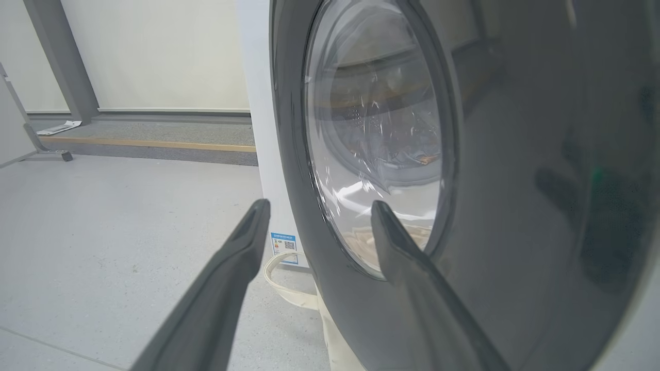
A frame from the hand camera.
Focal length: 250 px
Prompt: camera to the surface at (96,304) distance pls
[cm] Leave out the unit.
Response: 65.1

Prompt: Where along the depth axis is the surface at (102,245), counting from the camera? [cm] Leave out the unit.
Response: 84.6

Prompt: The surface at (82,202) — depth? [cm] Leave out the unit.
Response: 106.1

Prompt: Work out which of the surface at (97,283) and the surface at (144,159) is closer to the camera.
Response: surface at (97,283)

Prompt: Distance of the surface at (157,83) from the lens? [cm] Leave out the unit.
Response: 146.8

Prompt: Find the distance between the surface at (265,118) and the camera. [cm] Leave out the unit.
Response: 50.1

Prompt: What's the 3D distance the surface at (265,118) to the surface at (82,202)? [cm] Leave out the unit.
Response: 111.8

